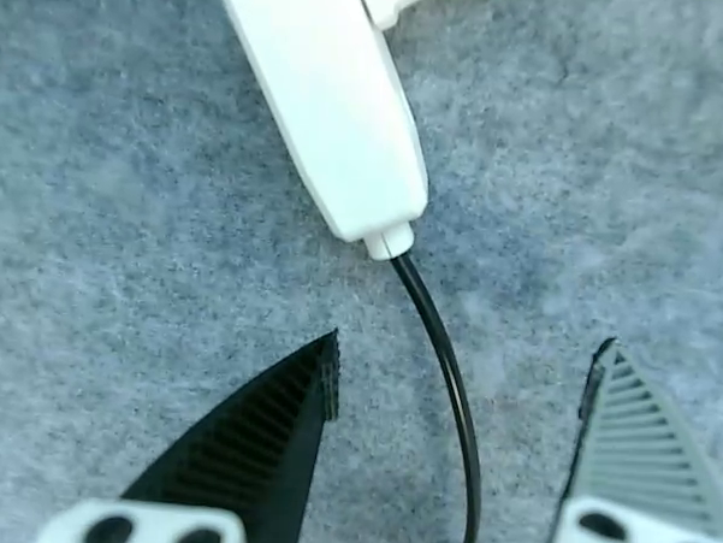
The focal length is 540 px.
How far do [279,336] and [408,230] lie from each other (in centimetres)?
5.3

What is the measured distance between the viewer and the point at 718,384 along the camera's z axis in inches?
5.28

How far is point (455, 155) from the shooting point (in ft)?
0.395

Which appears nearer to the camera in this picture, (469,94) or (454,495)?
(469,94)

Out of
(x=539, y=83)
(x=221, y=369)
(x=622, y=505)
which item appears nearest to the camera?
(x=622, y=505)

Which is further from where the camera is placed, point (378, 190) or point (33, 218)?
point (33, 218)

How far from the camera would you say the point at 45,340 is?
6.09 inches

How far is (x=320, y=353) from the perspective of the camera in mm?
123

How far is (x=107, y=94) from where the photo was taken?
12.6cm

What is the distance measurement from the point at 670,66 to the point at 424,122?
5.0cm

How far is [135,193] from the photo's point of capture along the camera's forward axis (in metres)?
0.135

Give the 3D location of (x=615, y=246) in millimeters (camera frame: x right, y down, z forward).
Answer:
(58, -6, 124)

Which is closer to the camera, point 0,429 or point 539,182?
point 539,182

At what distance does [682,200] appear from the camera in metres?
0.119

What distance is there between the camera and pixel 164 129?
128 mm

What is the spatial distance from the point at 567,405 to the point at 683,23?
3.57 inches

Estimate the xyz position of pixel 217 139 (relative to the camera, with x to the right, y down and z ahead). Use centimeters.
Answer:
(-3.4, -3.1, 12.7)

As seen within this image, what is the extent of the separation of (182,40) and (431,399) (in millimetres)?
106

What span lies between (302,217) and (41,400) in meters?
0.101

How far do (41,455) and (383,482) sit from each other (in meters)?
0.108

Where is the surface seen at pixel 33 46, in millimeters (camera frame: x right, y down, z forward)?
(-74, -51, 124)

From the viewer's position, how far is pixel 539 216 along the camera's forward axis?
123mm

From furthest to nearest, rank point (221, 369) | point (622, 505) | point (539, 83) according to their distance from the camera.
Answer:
1. point (221, 369)
2. point (539, 83)
3. point (622, 505)
